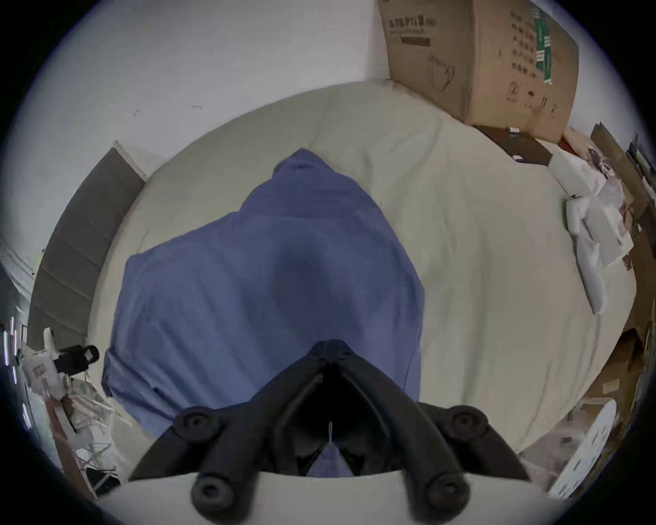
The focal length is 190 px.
Q1. Using depth, how far is the point at (356, 156) from the point at (453, 302) in cm? Leave out the unit.
A1. 28.1

Q2. Let me check the distance from the point at (368, 101) to the point at (257, 150). Report lengths in cm. Leave out the unit.
A2. 37.2

Q3. Kindly provide the distance between the point at (253, 142) and the point at (412, 186). Report lengths in cm. Leave out the unit.
A3. 45.0

Q4. What's the depth to the point at (257, 150) in cm? Leave out the unit.
A4. 41.6

Q5. Is the gap between the camera and the point at (356, 156) smaller than 10 cm? (yes/no)
A5. no

